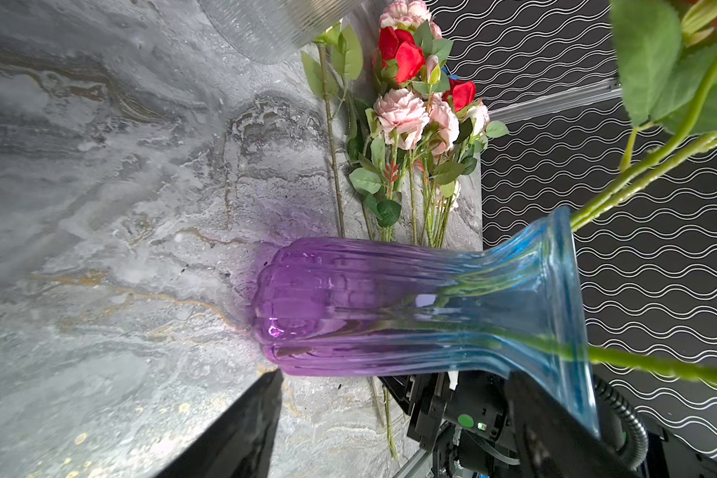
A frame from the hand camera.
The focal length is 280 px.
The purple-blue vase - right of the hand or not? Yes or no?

No.

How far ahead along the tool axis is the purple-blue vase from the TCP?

Roughly 0.080 m.

